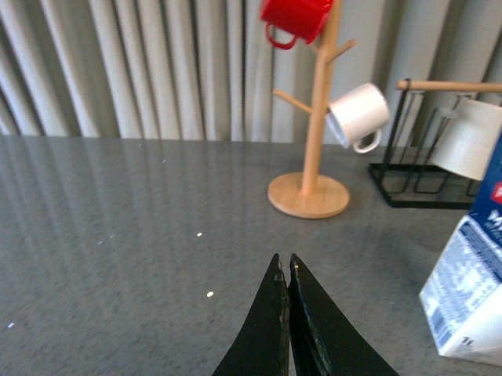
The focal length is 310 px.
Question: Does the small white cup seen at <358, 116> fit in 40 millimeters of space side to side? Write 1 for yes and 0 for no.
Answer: 0

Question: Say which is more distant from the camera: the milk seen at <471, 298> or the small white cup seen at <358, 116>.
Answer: The small white cup, it's more distant.

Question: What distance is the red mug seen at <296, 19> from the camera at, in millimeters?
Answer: The red mug seen at <296, 19> sits about 348 millimeters away.

